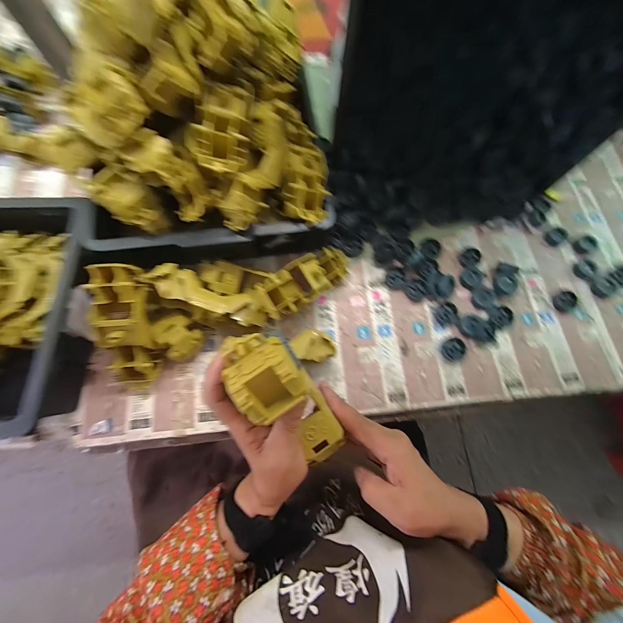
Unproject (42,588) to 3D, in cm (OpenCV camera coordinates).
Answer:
(-92.0, 94.8, 93.6)

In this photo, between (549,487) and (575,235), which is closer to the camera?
(575,235)

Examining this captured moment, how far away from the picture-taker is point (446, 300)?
46.1cm

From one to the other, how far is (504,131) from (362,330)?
39.2cm

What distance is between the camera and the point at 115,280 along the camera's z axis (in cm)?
34.1

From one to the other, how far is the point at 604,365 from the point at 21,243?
2.982 feet

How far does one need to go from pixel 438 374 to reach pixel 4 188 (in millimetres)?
846

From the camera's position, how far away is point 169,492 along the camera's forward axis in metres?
0.522

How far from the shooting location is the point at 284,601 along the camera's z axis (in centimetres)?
23.3

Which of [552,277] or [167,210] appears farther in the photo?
[552,277]

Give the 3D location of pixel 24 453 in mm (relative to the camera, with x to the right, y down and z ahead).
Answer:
(-1074, 529, 1023)

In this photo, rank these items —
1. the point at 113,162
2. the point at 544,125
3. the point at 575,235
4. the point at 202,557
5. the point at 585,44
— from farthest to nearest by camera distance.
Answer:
the point at 575,235, the point at 544,125, the point at 585,44, the point at 113,162, the point at 202,557

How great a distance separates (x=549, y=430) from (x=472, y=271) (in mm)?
858

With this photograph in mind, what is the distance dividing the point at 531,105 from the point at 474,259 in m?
0.244

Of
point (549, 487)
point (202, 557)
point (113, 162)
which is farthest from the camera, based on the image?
point (549, 487)

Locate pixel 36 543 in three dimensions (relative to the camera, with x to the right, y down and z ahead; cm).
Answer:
(-97.0, 81.8, 96.7)

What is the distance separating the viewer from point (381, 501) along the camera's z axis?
25.0 cm

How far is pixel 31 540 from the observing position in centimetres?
96.8

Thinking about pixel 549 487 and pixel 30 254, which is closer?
pixel 30 254

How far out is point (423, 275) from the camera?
1.553 ft

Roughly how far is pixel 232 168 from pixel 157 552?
0.417 metres

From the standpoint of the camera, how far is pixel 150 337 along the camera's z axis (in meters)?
0.374

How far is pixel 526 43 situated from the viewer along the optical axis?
0.379 meters
